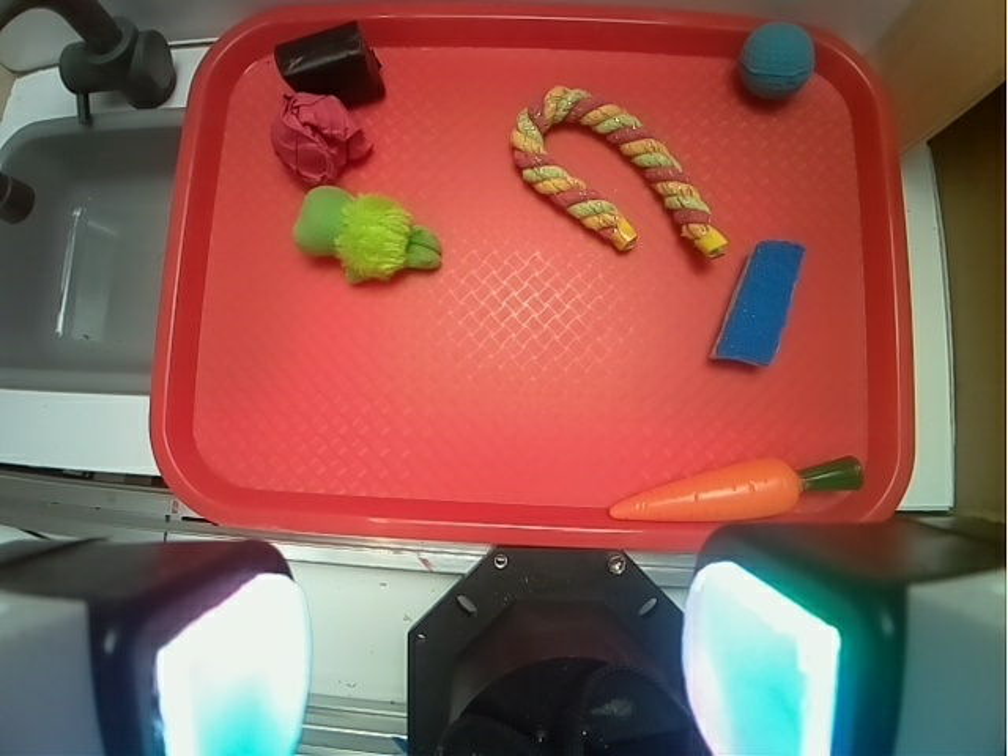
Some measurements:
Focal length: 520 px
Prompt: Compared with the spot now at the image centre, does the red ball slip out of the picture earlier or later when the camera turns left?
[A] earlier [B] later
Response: B

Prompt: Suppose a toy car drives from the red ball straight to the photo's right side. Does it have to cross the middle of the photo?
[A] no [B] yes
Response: B

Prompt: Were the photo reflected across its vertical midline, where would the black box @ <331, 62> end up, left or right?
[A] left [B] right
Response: B

